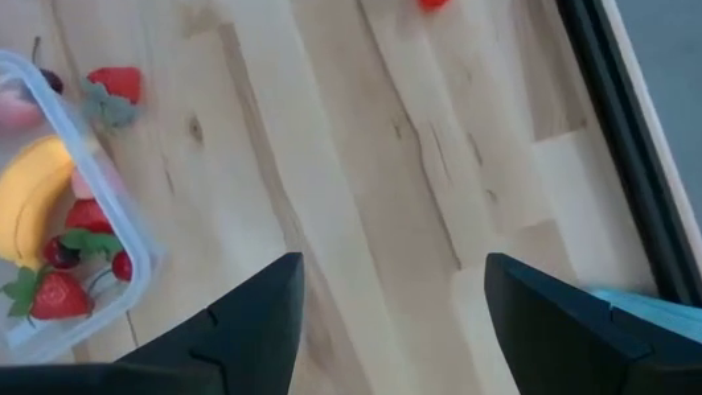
1. Give the depth of the tupperware near column 24, row 213 relative to the camera.
About 11.0 inches.
2. Estimate the distance from the camera to the point at column 97, row 210.
About 11.2 inches.
3. From where this photo was taken, how far away is the point at column 415, row 61?
About 12.1 inches.
